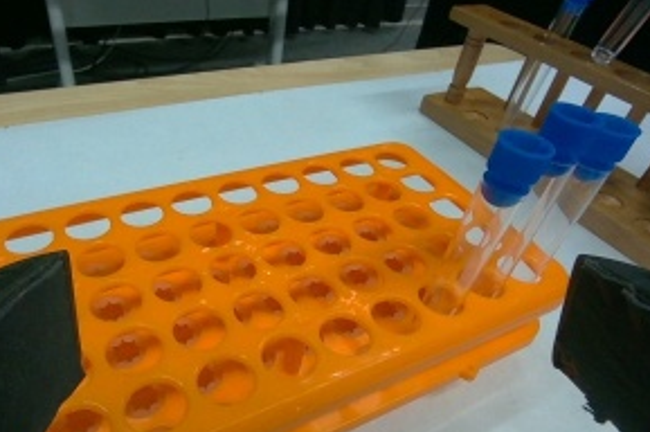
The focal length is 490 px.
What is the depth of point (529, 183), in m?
0.143
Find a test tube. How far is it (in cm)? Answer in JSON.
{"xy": [522, 151], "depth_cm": 13.7}
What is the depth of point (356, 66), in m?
0.536
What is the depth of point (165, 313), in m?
0.170
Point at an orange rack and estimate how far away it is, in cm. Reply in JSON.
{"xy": [264, 336], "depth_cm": 16.6}
